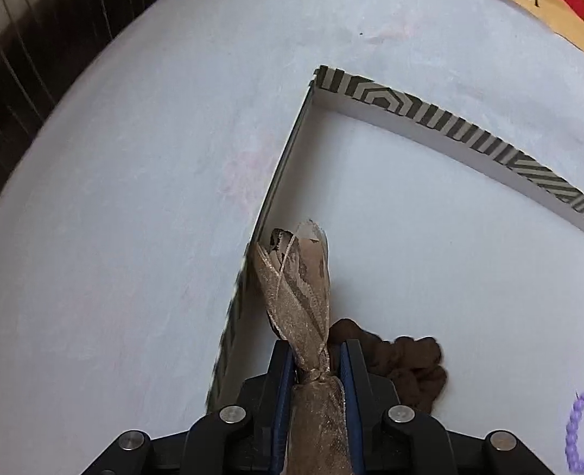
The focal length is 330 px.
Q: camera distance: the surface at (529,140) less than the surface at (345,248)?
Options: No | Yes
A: No
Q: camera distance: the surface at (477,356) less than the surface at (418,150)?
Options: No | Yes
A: Yes
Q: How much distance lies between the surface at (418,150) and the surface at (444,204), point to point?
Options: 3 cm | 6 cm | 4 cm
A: 4 cm
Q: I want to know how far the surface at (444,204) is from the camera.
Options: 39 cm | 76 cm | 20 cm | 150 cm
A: 20 cm
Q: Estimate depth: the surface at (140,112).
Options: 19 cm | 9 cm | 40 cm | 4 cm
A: 19 cm
